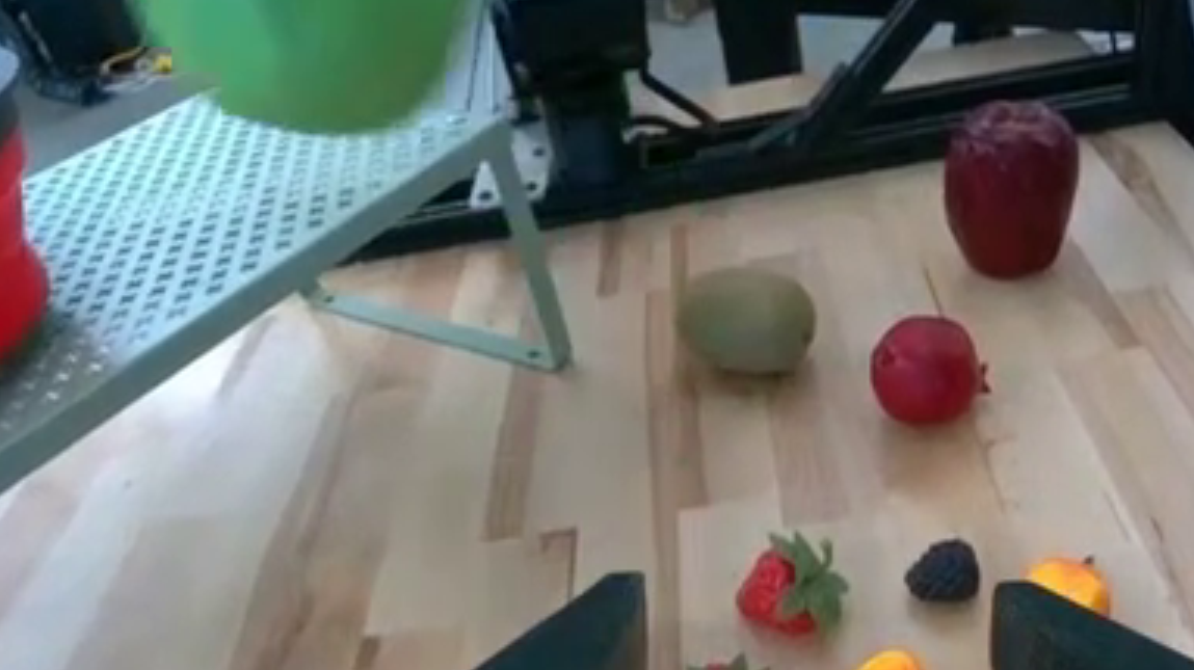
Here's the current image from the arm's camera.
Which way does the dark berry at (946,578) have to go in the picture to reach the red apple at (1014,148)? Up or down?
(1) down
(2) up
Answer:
2
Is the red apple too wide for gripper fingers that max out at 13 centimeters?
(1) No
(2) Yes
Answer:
1
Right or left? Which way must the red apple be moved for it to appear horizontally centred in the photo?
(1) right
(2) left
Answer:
2
